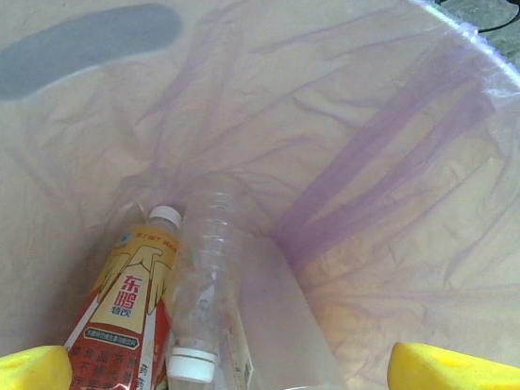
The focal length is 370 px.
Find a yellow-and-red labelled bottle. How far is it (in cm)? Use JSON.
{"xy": [116, 343], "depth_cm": 24.0}
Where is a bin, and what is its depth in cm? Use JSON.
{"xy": [365, 116], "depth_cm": 18.4}
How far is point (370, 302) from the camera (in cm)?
24.6
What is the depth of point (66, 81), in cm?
17.3
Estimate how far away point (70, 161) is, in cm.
21.8
